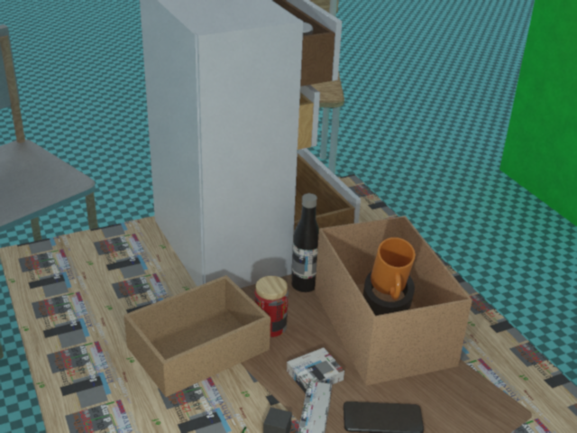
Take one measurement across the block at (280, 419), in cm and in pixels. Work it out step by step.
True size ~ 4.6 cm
Endpoints: (265, 419), (291, 419)
Size in pixels = 291 - 265 = 26 px
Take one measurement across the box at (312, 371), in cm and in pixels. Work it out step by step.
True size ~ 8.9 cm
Endpoints: (294, 379), (336, 362)
Size in pixels = sqrt((336 - 294)**2 + (379 - 362)**2) = 45 px
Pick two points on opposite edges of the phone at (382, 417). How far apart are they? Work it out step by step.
True size ~ 14.3 cm
Endpoints: (343, 417), (421, 417)
Size in pixels = 421 - 343 = 78 px
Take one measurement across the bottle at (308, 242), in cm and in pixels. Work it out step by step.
True size ~ 5.3 cm
Endpoints: (293, 242), (317, 243)
Size in pixels = sqrt((317 - 293)**2 + (243 - 242)**2) = 24 px
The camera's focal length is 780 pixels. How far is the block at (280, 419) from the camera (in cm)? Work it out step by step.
Distance from the camera = focal length * true size / size in pixels = 780 * 4.6 / 26 = 138.0 cm
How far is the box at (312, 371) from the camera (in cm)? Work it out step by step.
Distance from the camera = focal length * true size / size in pixels = 780 * 8.9 / 45 = 154.3 cm
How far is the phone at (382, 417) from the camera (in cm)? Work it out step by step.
Distance from the camera = focal length * true size / size in pixels = 780 * 14.3 / 78 = 143.0 cm
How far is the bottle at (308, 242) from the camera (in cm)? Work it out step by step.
Distance from the camera = focal length * true size / size in pixels = 780 * 5.3 / 24 = 172.2 cm
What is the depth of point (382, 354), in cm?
147.9
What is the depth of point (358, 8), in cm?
531.1
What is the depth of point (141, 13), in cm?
167.1
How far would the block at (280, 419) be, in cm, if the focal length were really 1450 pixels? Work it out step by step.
Distance from the camera = focal length * true size / size in pixels = 1450 * 4.6 / 26 = 256.5 cm
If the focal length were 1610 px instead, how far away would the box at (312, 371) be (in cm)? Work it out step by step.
Distance from the camera = focal length * true size / size in pixels = 1610 * 8.9 / 45 = 318.4 cm
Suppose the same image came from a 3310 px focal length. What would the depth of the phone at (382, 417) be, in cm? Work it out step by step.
Distance from the camera = focal length * true size / size in pixels = 3310 * 14.3 / 78 = 606.8 cm
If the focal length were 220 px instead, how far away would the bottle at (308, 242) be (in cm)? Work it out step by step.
Distance from the camera = focal length * true size / size in pixels = 220 * 5.3 / 24 = 48.6 cm
